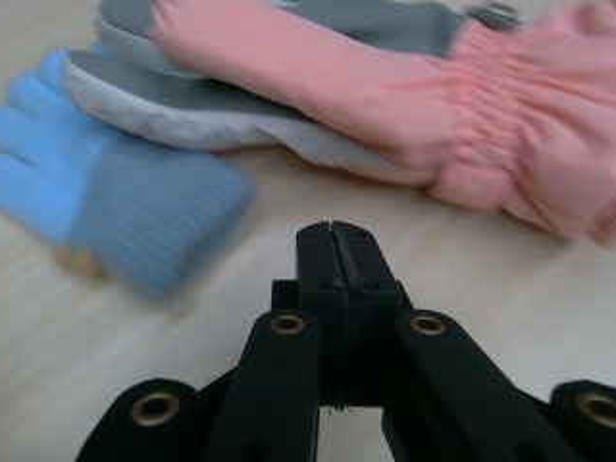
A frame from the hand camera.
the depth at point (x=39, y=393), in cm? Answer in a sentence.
From the viewpoint of this photo, point (x=39, y=393) is 13 cm away.
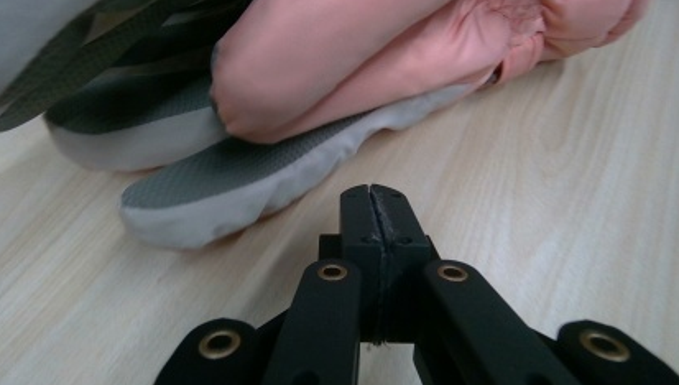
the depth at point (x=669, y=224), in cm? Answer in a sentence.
From the viewpoint of this photo, point (x=669, y=224) is 14 cm away.
